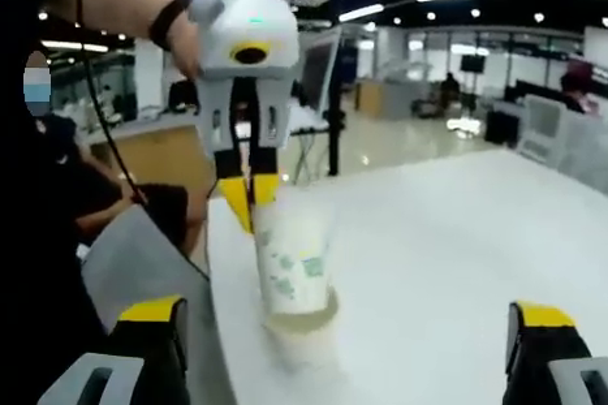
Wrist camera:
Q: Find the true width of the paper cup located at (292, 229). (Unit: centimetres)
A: About 5 centimetres, judging by the image.
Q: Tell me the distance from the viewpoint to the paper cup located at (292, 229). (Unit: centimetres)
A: I'd estimate 20 centimetres.
